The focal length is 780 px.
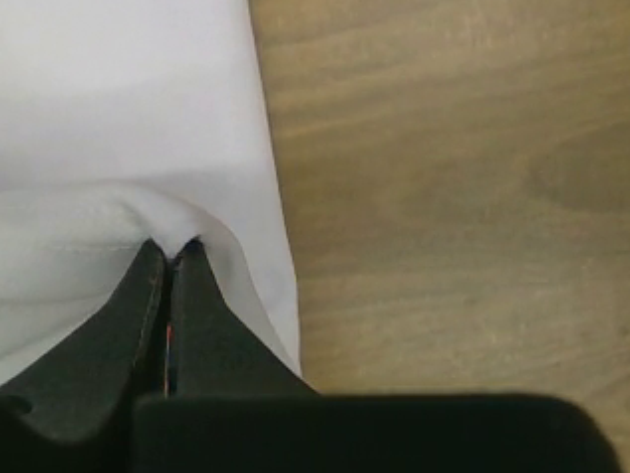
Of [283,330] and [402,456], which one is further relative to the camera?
[283,330]

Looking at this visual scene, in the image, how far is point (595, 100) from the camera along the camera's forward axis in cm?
22.9

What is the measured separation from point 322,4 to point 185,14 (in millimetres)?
39

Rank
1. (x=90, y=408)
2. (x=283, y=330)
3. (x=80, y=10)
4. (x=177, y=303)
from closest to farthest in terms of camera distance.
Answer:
(x=90, y=408) < (x=177, y=303) < (x=80, y=10) < (x=283, y=330)

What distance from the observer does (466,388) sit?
237mm

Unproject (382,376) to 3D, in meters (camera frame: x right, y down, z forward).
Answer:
(0.018, 0.040, 0.233)

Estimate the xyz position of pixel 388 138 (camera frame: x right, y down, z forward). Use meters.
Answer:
(0.020, -0.028, 0.223)

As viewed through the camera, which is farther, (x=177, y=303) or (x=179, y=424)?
(x=177, y=303)

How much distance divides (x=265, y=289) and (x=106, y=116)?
2.50 inches

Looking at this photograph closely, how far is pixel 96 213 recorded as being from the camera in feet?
0.597

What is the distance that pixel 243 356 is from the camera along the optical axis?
0.305 ft

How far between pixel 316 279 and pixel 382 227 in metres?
0.024

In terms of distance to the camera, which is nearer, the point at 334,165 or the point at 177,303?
the point at 177,303

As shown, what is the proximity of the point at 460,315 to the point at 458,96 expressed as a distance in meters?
0.062

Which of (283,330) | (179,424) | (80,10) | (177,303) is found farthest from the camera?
(283,330)

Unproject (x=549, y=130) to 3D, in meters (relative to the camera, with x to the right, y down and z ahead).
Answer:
(0.065, -0.030, 0.229)

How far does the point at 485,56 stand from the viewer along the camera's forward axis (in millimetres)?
223

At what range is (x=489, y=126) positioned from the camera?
22.6 cm

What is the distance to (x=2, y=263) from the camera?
0.183 metres

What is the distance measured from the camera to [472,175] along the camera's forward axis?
0.747ft

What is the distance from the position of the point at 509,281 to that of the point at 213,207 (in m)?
0.088

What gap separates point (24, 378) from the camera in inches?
3.35
